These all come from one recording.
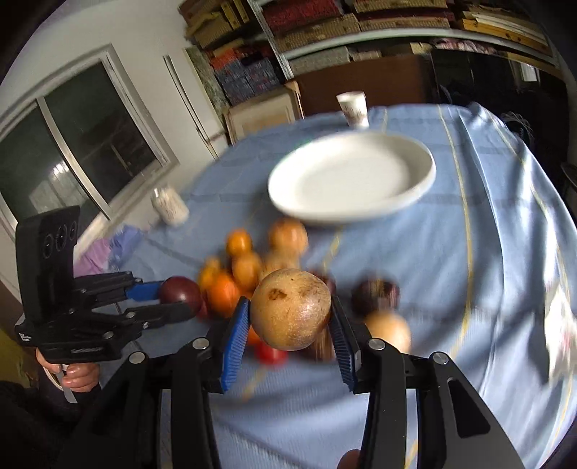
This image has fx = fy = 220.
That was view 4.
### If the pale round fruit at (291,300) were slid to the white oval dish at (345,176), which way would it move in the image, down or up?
up

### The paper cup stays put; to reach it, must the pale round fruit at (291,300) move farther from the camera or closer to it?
farther

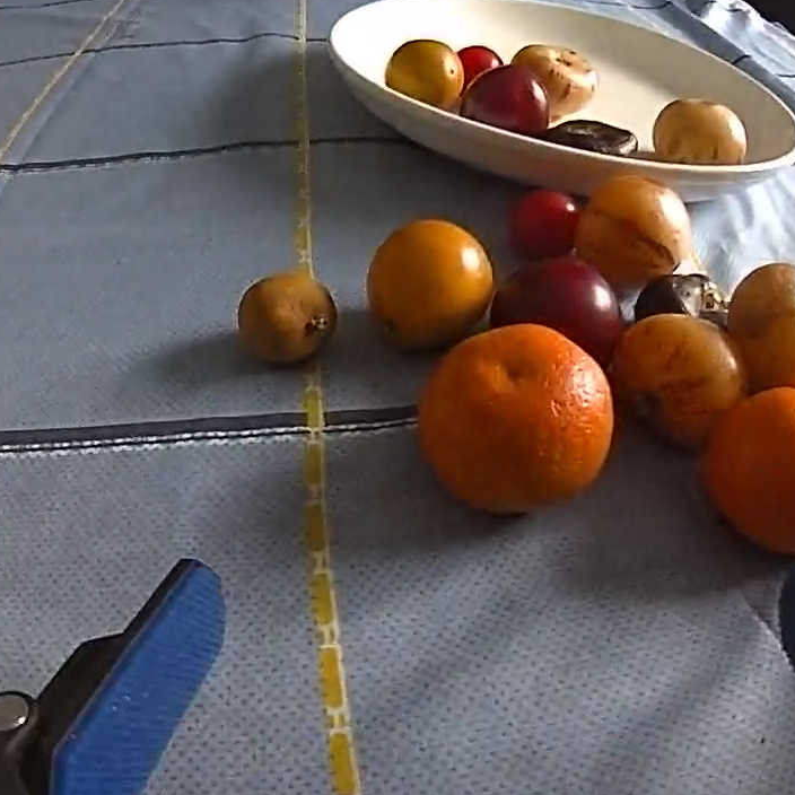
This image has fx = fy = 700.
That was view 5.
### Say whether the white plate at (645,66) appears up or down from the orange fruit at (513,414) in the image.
up

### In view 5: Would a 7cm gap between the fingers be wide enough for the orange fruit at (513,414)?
Yes.

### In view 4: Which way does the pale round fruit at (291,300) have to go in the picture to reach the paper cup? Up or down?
up

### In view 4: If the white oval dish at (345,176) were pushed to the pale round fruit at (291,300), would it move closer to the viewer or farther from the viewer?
closer

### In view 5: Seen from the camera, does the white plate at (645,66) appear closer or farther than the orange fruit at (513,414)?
farther

